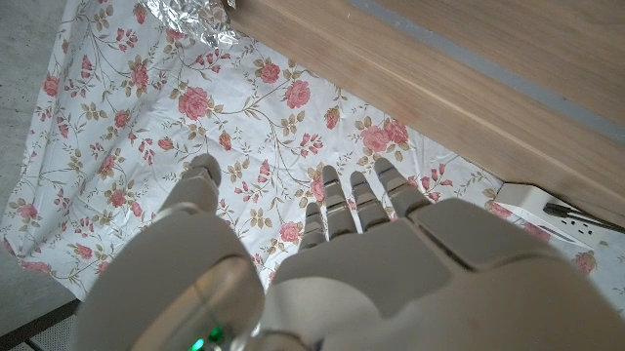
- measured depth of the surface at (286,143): 53 centimeters
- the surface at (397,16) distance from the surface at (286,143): 35 centimeters
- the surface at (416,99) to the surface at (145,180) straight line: 67 centimeters
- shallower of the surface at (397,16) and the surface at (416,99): the surface at (397,16)
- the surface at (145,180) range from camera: 59 centimeters
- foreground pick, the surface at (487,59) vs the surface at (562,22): the surface at (562,22)
